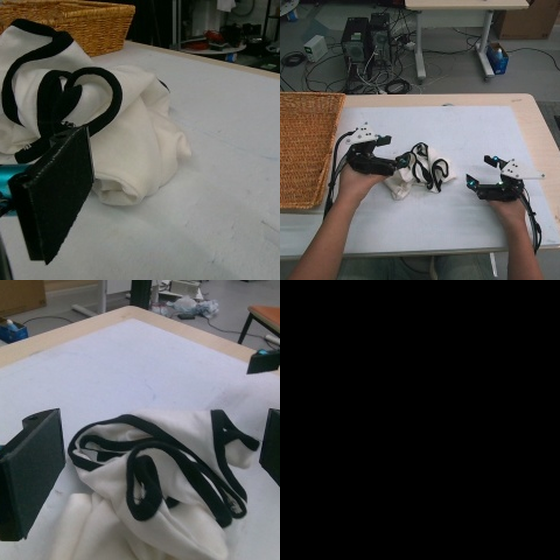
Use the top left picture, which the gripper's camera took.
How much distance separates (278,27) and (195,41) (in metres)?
0.923

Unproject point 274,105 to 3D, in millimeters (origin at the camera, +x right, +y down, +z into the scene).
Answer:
(160, -41, 285)

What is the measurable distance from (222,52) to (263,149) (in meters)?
2.565

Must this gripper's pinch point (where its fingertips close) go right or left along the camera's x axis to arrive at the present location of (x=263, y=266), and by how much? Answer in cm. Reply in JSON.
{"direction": "right", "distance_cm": 4.3}

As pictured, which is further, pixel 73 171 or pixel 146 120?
pixel 146 120

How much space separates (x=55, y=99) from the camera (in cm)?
18.4

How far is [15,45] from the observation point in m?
0.213

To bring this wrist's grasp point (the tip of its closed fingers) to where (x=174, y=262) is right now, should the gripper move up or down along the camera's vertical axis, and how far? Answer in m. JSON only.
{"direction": "down", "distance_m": 0.060}

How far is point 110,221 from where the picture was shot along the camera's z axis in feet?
0.537

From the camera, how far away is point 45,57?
7.86 inches

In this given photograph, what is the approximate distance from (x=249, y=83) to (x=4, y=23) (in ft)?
1.174

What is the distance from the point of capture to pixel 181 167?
20.3cm

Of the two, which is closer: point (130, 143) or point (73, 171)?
point (73, 171)

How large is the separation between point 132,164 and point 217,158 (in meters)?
0.081

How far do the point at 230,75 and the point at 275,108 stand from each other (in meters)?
0.127

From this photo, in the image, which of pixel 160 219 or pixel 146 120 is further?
pixel 146 120

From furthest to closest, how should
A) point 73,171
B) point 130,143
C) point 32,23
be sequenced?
point 32,23, point 130,143, point 73,171

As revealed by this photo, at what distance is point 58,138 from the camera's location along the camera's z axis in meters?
0.094

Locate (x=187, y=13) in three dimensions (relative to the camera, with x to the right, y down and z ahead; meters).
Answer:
(0.526, -1.407, 2.761)

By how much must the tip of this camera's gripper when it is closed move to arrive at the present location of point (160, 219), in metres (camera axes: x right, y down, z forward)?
(-0.009, 0.044, 0.050)

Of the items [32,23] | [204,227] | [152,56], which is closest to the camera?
[204,227]

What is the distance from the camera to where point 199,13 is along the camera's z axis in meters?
2.733

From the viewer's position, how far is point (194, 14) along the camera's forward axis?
2.774m

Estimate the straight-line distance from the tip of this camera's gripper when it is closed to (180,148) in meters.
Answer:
0.090

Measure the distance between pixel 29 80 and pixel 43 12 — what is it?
52.4 cm

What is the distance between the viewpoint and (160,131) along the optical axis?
0.658 feet

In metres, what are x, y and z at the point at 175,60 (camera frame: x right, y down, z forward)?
(0.067, -0.150, 0.471)
